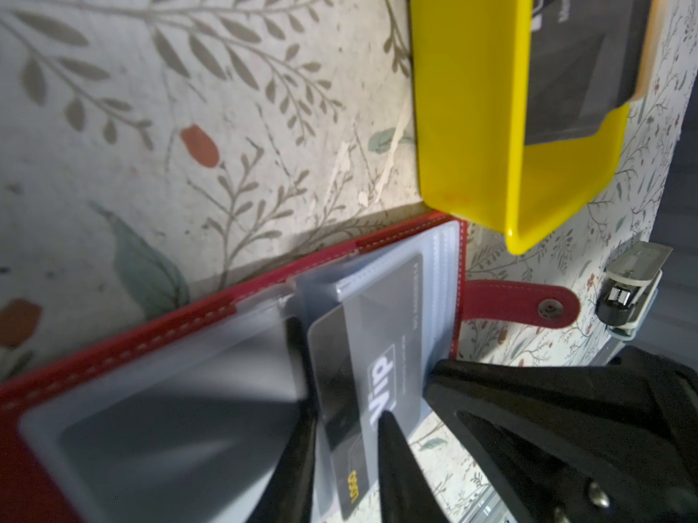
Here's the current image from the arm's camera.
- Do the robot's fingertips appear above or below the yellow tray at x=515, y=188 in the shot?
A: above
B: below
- B
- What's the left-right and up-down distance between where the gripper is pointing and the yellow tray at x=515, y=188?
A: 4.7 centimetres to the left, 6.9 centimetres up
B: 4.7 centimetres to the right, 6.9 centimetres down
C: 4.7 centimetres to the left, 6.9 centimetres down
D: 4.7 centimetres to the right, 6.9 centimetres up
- D
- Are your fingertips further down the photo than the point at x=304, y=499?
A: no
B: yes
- A
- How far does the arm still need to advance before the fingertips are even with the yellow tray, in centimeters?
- 1.7 centimetres
